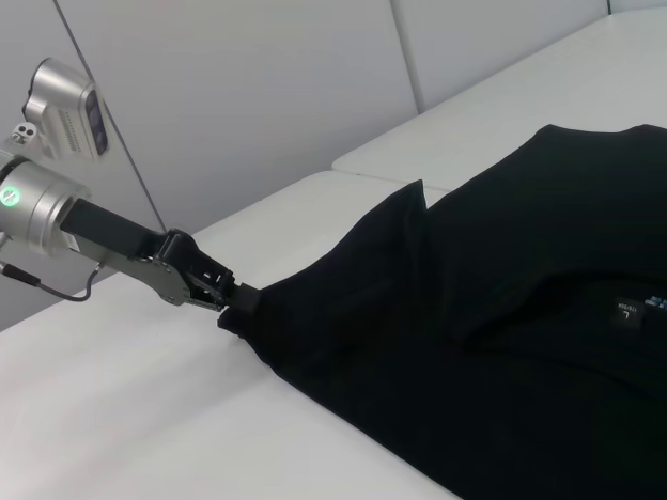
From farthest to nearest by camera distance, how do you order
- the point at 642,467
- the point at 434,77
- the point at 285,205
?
1. the point at 434,77
2. the point at 285,205
3. the point at 642,467

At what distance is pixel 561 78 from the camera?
0.87 meters

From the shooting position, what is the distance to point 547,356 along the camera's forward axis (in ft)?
1.26

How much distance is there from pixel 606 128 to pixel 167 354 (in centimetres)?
48.1

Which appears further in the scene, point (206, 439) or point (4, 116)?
point (4, 116)

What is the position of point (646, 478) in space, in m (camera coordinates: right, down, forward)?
(0.139, 0.101, 0.288)

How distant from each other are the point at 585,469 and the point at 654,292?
0.15 m

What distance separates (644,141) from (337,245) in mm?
298

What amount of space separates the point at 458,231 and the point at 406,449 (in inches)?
9.94

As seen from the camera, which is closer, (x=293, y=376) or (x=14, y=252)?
(x=293, y=376)

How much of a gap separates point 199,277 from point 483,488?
233mm

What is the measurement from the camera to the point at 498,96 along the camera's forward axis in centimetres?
89.5

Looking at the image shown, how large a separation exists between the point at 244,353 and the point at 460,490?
9.10 inches

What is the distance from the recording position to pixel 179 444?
0.43 meters

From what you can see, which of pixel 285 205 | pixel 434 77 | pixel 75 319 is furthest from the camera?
pixel 434 77

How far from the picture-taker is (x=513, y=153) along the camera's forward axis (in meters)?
0.68

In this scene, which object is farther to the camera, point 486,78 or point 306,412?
point 486,78

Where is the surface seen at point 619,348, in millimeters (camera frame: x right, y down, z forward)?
(162, 56, 369)

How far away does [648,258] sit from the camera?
43.8cm

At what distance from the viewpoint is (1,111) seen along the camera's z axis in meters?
0.77

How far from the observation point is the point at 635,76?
2.550ft

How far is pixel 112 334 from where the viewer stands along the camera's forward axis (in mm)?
613

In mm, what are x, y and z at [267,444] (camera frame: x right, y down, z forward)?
(-40, 119, 396)
